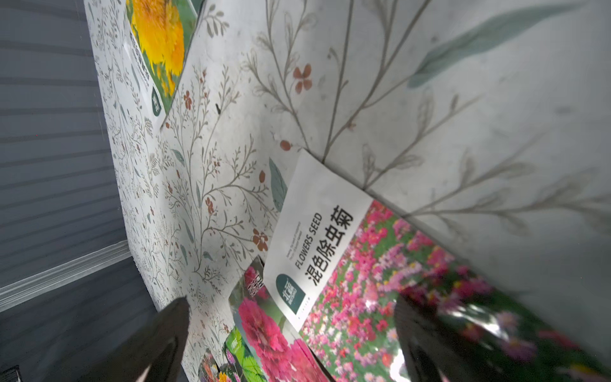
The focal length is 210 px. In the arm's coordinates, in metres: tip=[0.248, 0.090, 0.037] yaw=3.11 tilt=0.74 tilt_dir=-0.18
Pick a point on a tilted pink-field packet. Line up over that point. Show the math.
Tilted pink-field packet: at (346, 281)
Where the gripper would land: (336, 270)
Gap right in the picture ≈ 0.006 m
Gap up in the picture ≈ -0.003 m
Picture right, in the arm's axes = (cos(yaw), sin(yaw)) = (cos(3.11), sin(3.11)) = (-1.000, 0.032)
Picture up, in the arm's axes = (-sin(yaw), cos(yaw)) = (-0.032, -1.000)
Move = gap right × picture right + gap up × picture up = 0.006 × (-1.000, 0.032) + (-0.003) × (-0.032, -1.000) = (-0.006, 0.003) m
New position = tip + move = (0.248, 0.090) + (-0.006, 0.003) = (0.242, 0.093) m
Length of the move = √((-0.006)² + 0.003²) = 0.007 m
Lined up before moving (within 0.02 m)? 0.007 < 0.02, so yes
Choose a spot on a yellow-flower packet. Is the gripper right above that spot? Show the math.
Yellow-flower packet: at (158, 49)
Where the gripper would land: (336, 270)
Gap right in the picture ≈ -0.197 m
Gap up in the picture ≈ 0.121 m
Picture right, in the arm's axes = (cos(yaw), sin(yaw)) = (cos(3.11), sin(3.11)) = (-1.000, 0.032)
Picture up, in the arm's axes = (-sin(yaw), cos(yaw)) = (-0.032, -1.000)
Move = gap right × picture right + gap up × picture up = -0.197 × (-1.000, 0.032) + 0.121 × (-0.032, -1.000) = (0.193, -0.127) m
New position = tip + move = (0.248, 0.090) + (0.193, -0.127) = (0.441, -0.037) m
Length of the move = √(0.193² + (-0.127)²) = 0.231 m
Lined up (within 0.02 m)? 0.231 ≥ 0.02, so no
